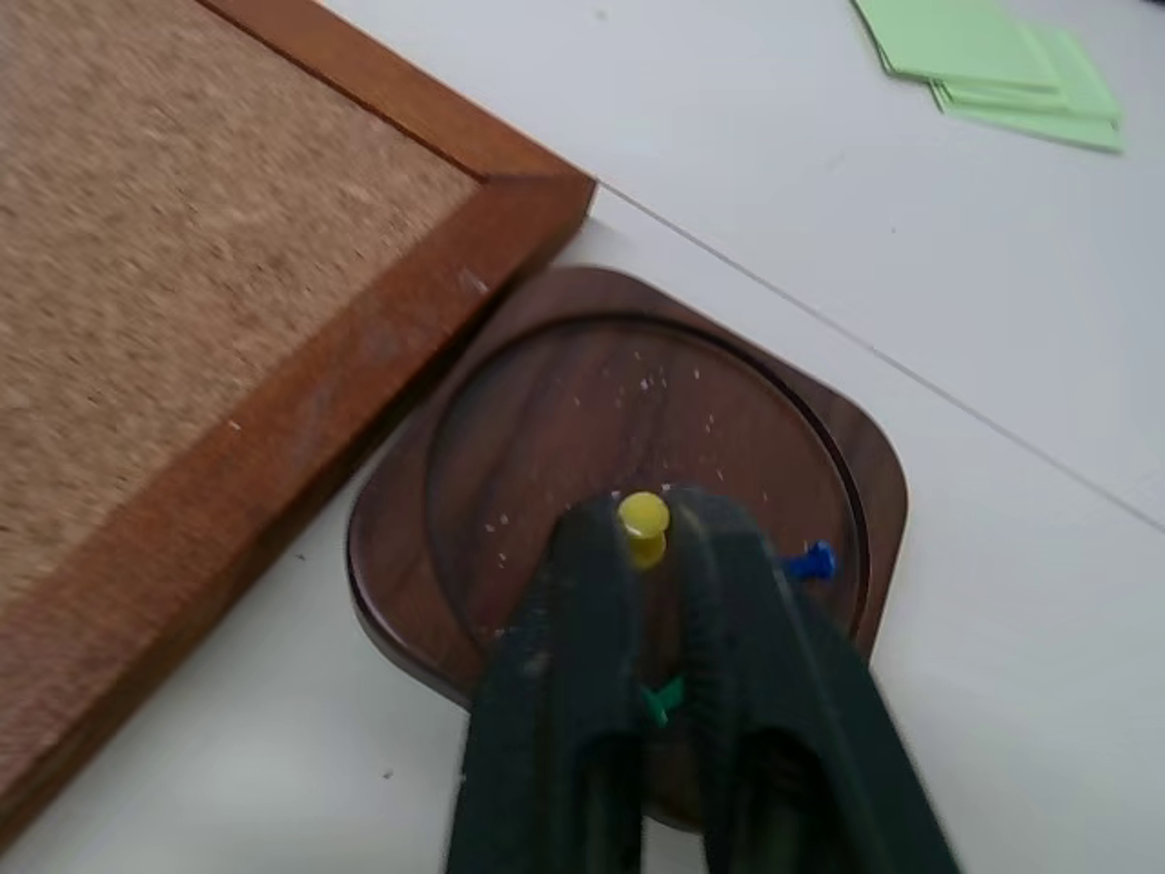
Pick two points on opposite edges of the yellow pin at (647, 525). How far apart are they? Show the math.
Real size ~ 1.0 cm
Endpoints: (636, 491), (660, 562)
Apparent size = sqrt((660 - 636)**2 + (562 - 491)**2) = 75 px
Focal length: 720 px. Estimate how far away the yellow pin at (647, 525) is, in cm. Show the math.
Depth = focal length * real size / apparent size = 720 * 1.0 / 75 = 9.6 cm
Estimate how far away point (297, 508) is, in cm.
11.3
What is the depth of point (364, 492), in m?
0.114
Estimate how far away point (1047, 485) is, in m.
0.169
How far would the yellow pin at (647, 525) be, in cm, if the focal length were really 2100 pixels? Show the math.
Depth = focal length * real size / apparent size = 2100 * 1.0 / 75 = 28.0 cm
